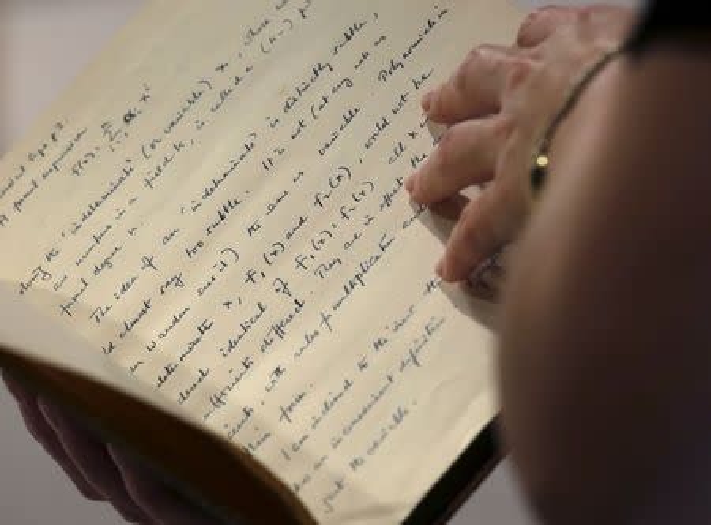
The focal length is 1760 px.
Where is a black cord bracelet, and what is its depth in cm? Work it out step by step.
Position in the image: (558, 117)
Edge pixels: (531, 188), (616, 48)
Span in the image = sqrt((616 - 531)**2 + (188 - 48)**2) = 164 px
True span ~ 6.0 cm
Distance from the camera = focal length * true span / span in the image = 1760 * 6.0 / 164 = 64.4 cm
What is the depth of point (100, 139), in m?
0.828
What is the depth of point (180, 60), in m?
0.836
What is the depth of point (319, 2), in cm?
83.9
